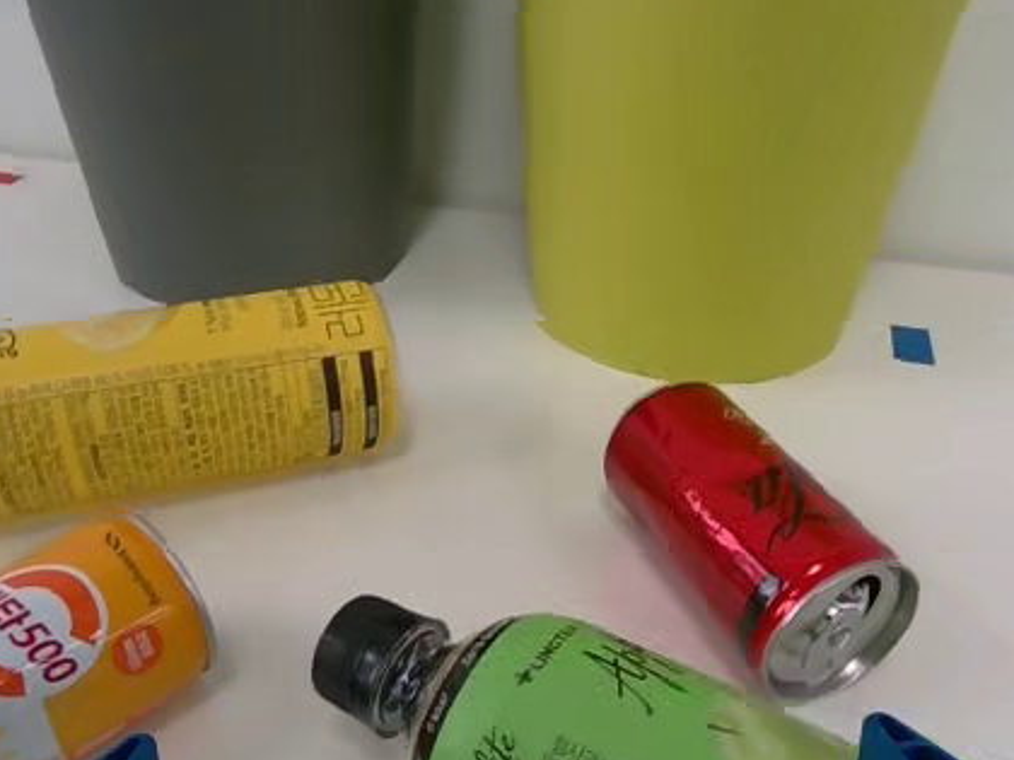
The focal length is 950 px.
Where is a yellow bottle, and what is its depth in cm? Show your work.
Location: (162, 399)
Opposite edges: (147, 311), (172, 495)
Size in pixels = √((172 - 147)² + (495 - 311)²) = 186 px
Physical size ≈ 6.6 cm
Depth = focal length × physical size / size in pixels = 950 × 6.6 / 186 = 33.7 cm
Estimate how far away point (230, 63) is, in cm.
39.2
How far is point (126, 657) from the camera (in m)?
0.239
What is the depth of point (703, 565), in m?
0.284
